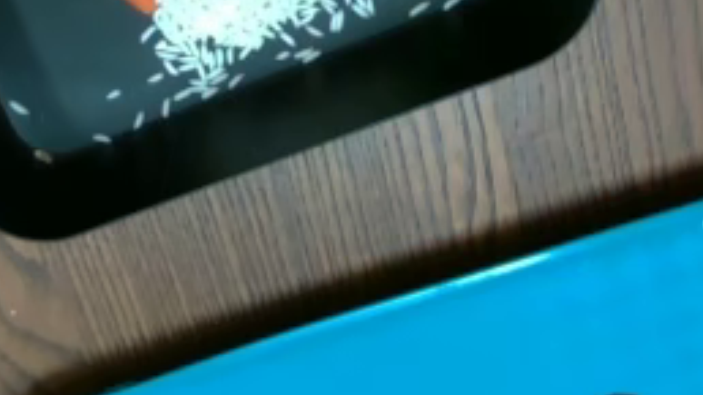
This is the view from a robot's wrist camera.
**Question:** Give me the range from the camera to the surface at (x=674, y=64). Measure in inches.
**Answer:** roughly 12.3 inches

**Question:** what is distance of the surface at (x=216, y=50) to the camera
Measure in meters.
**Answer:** roughly 0.274 meters

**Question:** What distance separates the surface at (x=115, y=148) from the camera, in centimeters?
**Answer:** roughly 28.0 centimeters

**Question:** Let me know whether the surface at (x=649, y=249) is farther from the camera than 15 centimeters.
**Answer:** yes

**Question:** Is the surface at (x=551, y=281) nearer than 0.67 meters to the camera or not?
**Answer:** yes

